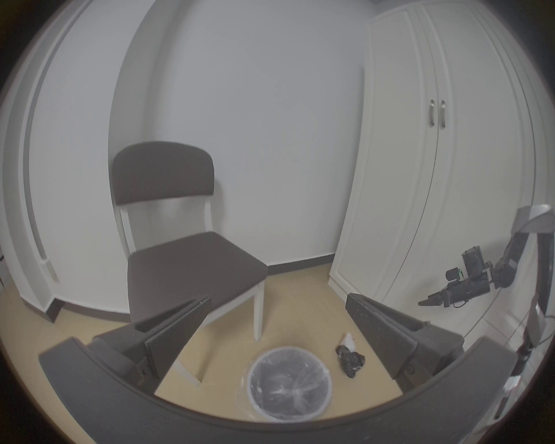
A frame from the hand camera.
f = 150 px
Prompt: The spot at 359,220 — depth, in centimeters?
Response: 72.4 cm

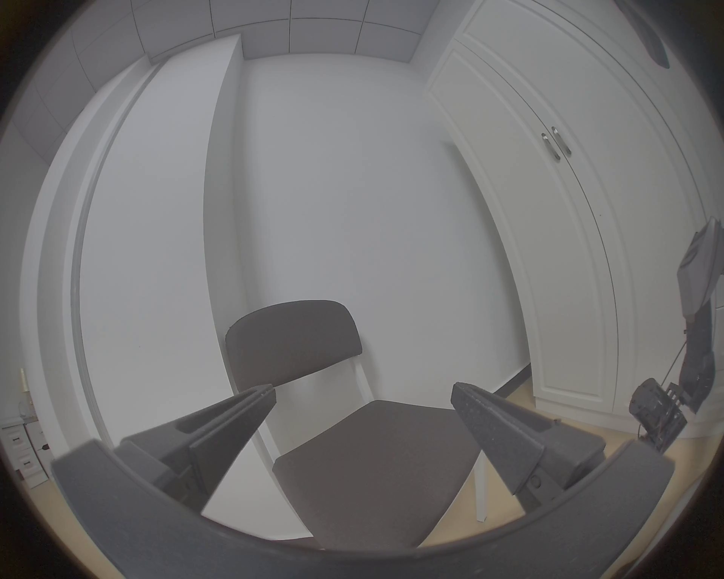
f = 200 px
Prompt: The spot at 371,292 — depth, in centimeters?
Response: 77.9 cm

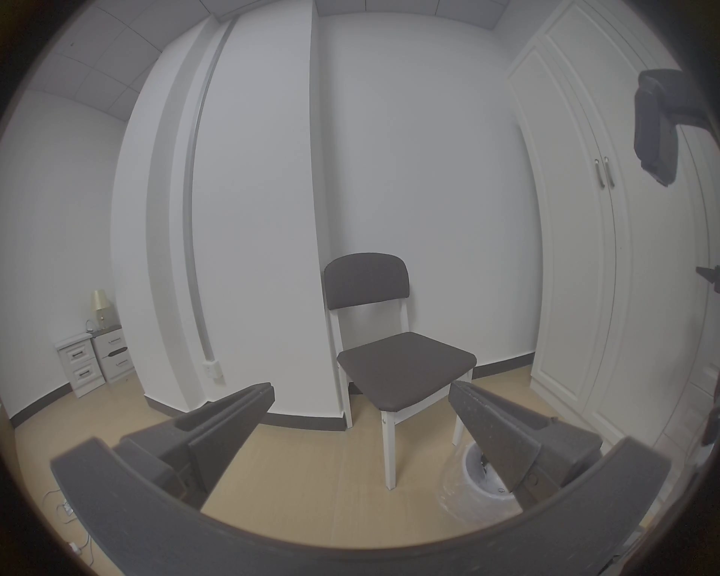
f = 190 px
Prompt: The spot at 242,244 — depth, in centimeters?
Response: 69.9 cm

